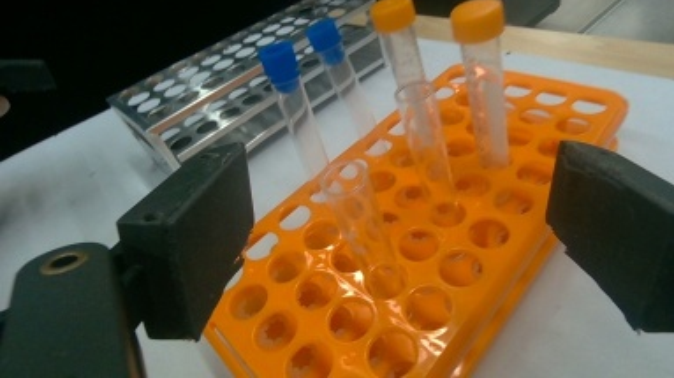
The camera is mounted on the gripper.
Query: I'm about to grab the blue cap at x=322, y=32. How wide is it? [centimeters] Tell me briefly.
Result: I'd say 1.5cm.
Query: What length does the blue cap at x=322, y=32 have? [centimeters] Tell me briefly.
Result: My estimate is 2.2cm.
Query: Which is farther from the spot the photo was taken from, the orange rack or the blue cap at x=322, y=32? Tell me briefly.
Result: The blue cap sits farther back.
